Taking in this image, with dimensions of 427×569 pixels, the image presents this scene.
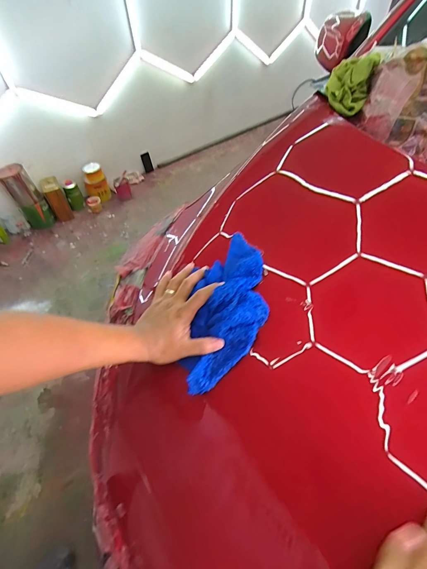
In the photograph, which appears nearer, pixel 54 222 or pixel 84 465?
pixel 84 465

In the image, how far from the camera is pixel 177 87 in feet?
7.537

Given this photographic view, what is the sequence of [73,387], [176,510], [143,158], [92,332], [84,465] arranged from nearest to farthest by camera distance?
[92,332], [176,510], [84,465], [73,387], [143,158]

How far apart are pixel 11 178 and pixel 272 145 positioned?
2.039 m

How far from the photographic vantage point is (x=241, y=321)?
447mm

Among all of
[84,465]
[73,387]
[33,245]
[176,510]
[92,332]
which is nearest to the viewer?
[92,332]

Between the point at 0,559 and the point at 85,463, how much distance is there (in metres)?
0.347

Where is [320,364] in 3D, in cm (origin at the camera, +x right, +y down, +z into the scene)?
(53.0, 39.4, 147.3)

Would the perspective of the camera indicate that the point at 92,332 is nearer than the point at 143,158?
Yes

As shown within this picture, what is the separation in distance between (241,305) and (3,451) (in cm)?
142.9

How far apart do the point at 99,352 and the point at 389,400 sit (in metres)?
1.718

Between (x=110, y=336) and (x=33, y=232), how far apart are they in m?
2.312

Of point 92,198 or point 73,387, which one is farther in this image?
point 92,198

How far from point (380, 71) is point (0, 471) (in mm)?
1867

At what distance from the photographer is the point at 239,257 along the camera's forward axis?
0.540m

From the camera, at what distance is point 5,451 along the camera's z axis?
1.269 m

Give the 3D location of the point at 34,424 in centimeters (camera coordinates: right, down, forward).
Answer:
(-78.5, 61.4, 130.7)

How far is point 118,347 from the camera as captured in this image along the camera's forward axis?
427 mm

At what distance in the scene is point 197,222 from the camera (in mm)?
627

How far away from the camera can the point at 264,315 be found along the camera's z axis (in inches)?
18.22

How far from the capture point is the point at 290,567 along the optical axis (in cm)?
52.9

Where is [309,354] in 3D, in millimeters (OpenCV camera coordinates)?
(483, 352, 1500)

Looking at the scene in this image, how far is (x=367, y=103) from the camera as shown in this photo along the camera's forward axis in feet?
2.287
